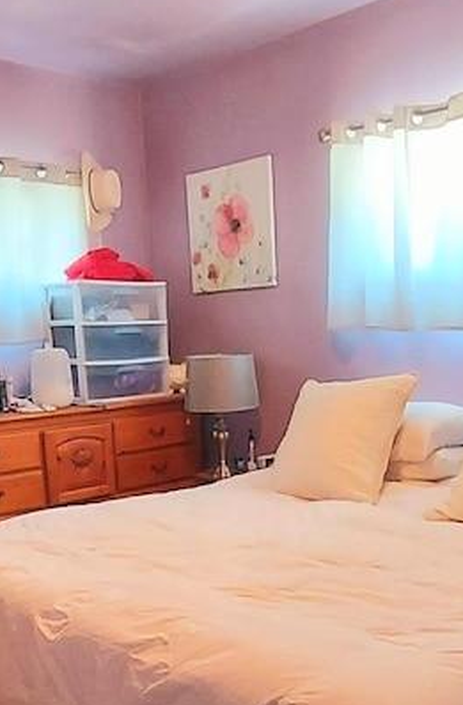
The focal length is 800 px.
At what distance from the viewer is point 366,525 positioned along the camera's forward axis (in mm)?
2336

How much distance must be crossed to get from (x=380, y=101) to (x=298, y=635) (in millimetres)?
2543

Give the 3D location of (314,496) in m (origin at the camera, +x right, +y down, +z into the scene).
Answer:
(0.29, 0.51, 2.71)

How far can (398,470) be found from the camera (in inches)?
112

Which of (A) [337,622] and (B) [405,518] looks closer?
(A) [337,622]

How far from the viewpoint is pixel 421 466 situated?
2.79 metres

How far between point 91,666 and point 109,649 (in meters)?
0.07

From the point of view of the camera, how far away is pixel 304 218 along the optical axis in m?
3.72

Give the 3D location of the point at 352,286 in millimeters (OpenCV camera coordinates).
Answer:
(510, -262, 3410)

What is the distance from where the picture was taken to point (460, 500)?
233 centimetres

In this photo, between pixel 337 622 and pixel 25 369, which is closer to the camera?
pixel 337 622

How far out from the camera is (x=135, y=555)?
2.02 meters

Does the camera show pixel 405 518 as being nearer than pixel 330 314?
Yes

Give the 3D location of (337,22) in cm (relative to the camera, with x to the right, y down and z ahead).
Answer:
(45, -137, 356)

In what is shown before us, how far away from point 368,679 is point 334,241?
7.99 ft

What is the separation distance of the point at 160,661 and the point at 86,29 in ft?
9.66

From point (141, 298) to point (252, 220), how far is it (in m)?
0.68

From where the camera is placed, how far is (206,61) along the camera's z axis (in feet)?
13.5

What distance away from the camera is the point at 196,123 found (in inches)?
165

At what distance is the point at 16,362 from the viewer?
3919 millimetres

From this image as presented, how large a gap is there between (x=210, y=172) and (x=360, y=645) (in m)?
3.09

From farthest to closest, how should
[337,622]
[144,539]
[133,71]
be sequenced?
[133,71]
[144,539]
[337,622]

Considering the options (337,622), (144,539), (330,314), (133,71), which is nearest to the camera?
(337,622)
